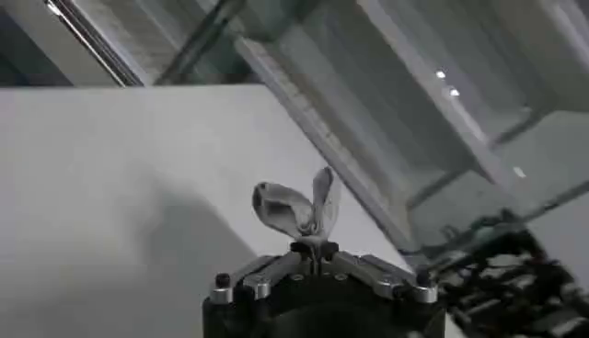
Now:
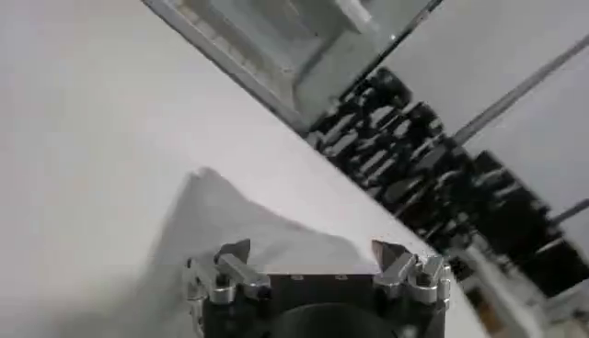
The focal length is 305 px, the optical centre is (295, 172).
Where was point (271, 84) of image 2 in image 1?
[389, 208]
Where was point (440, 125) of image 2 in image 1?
[575, 287]
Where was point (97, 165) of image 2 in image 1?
out of view
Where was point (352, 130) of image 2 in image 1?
[465, 270]
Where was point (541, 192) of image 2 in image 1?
out of view
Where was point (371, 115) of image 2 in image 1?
[489, 260]
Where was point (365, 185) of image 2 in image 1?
[466, 327]
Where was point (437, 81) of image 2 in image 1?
[568, 228]
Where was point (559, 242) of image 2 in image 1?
out of view
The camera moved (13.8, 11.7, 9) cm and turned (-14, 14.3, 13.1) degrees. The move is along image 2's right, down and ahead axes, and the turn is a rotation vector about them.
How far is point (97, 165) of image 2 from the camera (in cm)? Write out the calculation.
In image 1: out of view, so can't triangulate
Depth ≈ 24.0 cm
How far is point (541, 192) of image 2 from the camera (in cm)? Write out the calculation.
In image 1: out of view, so can't triangulate
Depth ≈ 222.2 cm
